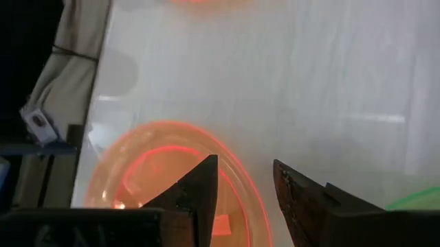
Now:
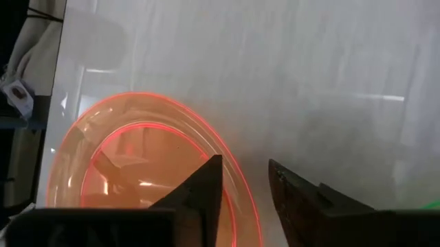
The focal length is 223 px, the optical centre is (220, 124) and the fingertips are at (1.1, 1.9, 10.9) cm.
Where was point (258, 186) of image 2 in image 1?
[267, 194]
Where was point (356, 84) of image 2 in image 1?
[351, 106]
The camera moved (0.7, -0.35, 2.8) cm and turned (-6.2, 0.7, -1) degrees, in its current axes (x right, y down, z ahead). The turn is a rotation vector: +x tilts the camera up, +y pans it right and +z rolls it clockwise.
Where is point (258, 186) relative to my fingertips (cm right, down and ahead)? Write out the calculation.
Same point in image 1: (267, 194)
Lens distortion: small
Without the rotation = (267, 194) rotated by (6.2, -0.7, 1) degrees = (262, 169)
Disparity in y = 169 − 186 = -17 px
Pixels from centre = 169 − 124 = 45 px
Depth = (focal length × move down − pixels from centre × move ahead) / disparity = (223 × (-0.35) − 45 × 2.8) / (-17) = (-78.05 − 126) / (-17) = -204.05 / (-17) = 12.0 cm
Right of the camera = (x − centre x) × depth / focal length = (258 − 220) × 12.0 / 223 = 2.0 cm
Down from the camera = (y − centre y) × depth / focal length = (186 − 124) × 12.0 / 223 = 3.3 cm
From the fingertips = (right, down, depth) − fingertips = (2.0, 3.3, 12.0) − (1.1, 1.9, 10.9) = (0.9, 1.4, 1.1) cm
Between the fingers? maybe
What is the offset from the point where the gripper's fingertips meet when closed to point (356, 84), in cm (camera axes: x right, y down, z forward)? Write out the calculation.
Same point in image 1: (351, 106)
Lens distortion: small
Without the rotation = (351, 106) rotated by (6.2, -0.7, 1) degrees = (350, 84)
Disparity in x = 350 − 356 = -6 px, too small to triangulate
Depth ≈ 9.9 cm
Right of the camera = (x − centre x) × depth / focal length = (356 − 220) × 9.9 / 223 = 6.0 cm
Down from the camera = (y − centre y) × depth / focal length = (84 − 124) × 9.9 / 223 = -1.8 cm
From the fingertips = (right, down, depth) − fingertips = (6.0, -1.8, 9.9) − (1.1, 1.9, 10.9) = (4.9, -3.7, -1.0) cm
Between the fingers? no
